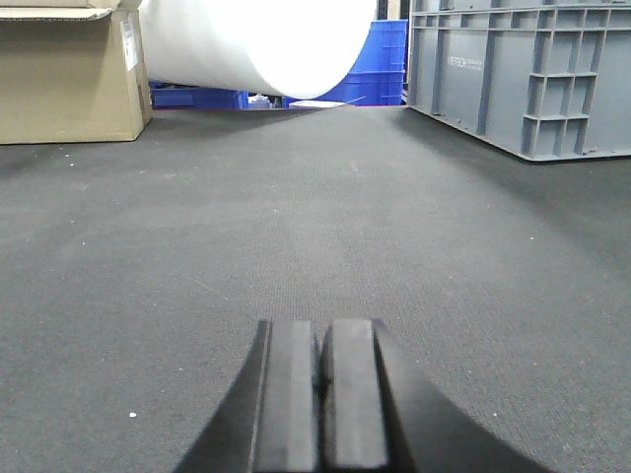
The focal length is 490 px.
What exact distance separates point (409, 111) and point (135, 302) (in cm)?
99.2

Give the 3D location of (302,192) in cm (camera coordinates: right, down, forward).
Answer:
(-1.9, -3.9, 69.7)

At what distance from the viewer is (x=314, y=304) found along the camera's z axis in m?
0.422

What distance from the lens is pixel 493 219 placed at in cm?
59.5

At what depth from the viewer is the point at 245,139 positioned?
1009 millimetres

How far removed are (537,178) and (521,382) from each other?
0.482 m

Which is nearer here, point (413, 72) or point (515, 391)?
point (515, 391)

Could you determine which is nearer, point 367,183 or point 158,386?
point 158,386

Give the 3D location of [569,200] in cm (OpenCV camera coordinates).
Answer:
(33.4, -2.5, 64.9)

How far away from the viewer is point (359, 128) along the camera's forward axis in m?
1.088

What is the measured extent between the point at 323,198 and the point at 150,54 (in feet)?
2.695

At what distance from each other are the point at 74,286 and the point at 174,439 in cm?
23.0

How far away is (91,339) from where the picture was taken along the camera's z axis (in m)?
0.379

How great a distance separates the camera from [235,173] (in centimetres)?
78.2

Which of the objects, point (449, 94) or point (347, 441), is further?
point (449, 94)

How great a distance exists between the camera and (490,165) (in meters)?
0.798

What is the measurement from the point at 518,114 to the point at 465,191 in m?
0.231

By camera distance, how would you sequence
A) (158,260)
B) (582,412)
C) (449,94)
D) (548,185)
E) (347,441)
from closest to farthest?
(347,441), (582,412), (158,260), (548,185), (449,94)

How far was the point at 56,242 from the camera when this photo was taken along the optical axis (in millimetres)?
549

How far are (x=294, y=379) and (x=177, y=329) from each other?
327 millimetres

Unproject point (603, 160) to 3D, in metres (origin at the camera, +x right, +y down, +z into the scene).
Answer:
(0.466, -0.096, 0.798)

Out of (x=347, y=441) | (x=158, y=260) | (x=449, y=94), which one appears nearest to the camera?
(x=347, y=441)

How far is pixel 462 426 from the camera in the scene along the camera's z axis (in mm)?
72
